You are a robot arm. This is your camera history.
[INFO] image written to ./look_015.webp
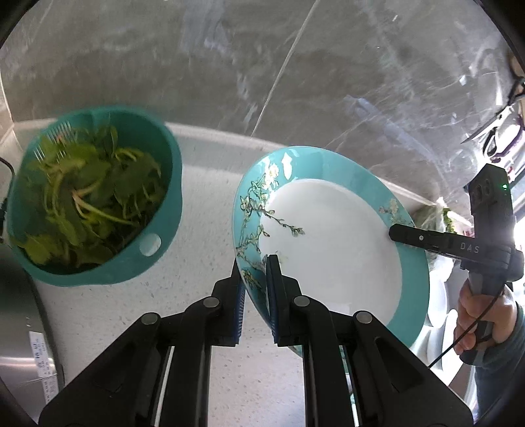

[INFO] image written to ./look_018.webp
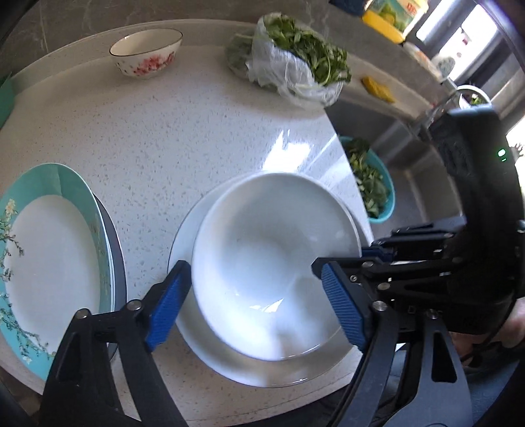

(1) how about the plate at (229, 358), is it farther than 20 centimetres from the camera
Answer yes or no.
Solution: no
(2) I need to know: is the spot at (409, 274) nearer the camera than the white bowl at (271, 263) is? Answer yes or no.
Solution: yes
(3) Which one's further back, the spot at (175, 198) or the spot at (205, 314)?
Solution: the spot at (175, 198)
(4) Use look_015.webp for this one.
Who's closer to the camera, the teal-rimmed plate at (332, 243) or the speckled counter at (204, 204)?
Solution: the teal-rimmed plate
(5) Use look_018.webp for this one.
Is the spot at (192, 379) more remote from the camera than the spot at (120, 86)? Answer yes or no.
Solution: no
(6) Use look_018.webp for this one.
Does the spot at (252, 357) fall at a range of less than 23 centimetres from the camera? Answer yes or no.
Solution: yes
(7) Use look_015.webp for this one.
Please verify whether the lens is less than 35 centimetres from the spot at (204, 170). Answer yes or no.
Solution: yes
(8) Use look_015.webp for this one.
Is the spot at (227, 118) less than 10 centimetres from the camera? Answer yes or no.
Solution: no
